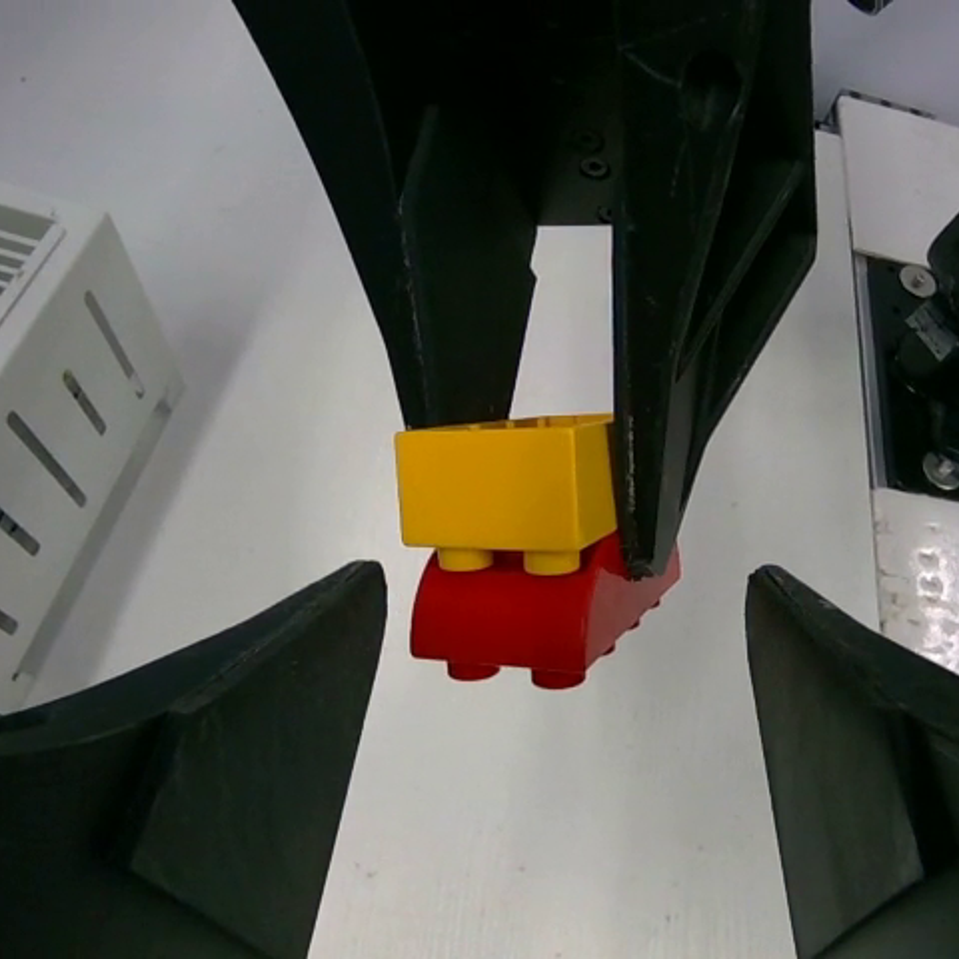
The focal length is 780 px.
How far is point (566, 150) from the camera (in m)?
0.157
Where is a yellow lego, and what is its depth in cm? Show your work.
Pixel: (512, 484)
Opposite edges: (400, 501), (611, 493)
Size in pixels = √((611 - 400)² + (501 - 493)²) = 211 px
Physical size ≈ 3.4 cm
Distance from the camera = focal length · physical size / size in pixels = 780 · 3.4 / 211 = 12.6 cm
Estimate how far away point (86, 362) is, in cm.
33.0
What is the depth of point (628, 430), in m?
0.127
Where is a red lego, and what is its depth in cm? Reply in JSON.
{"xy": [496, 618], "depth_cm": 12.5}
